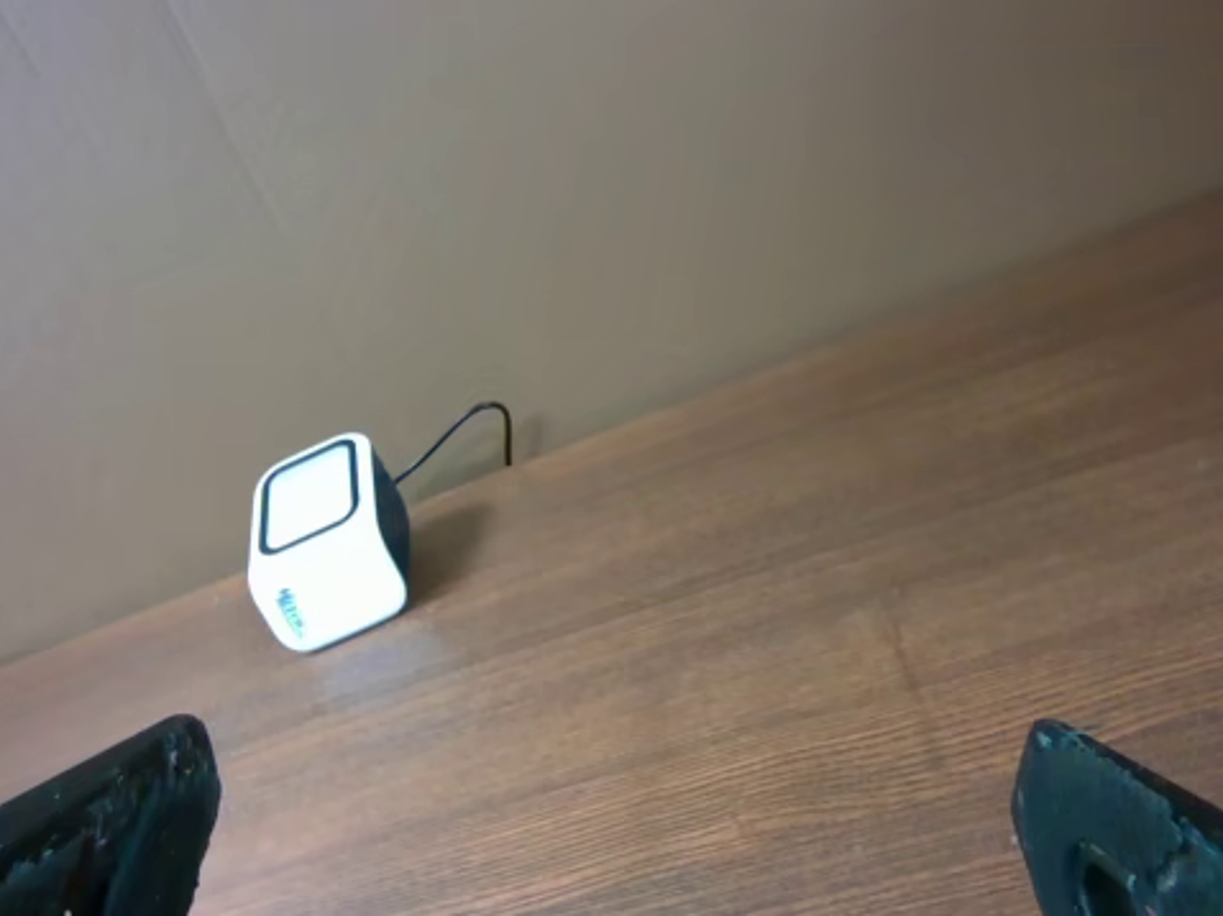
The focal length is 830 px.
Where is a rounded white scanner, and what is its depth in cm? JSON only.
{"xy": [331, 515], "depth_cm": 52.0}
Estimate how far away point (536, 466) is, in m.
0.637
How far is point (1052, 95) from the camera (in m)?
0.555
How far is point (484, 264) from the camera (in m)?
0.600
